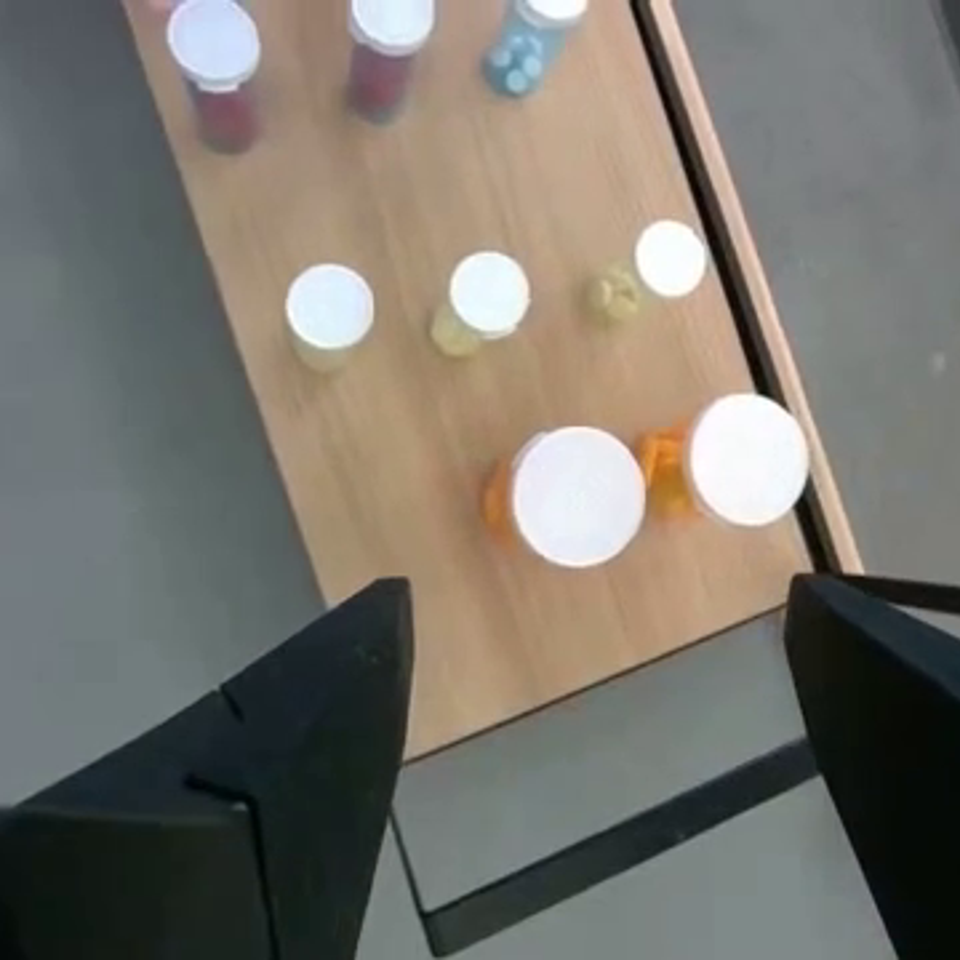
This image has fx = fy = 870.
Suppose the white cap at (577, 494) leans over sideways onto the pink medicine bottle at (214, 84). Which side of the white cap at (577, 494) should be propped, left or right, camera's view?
left
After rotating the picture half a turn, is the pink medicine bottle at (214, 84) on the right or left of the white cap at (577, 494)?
right
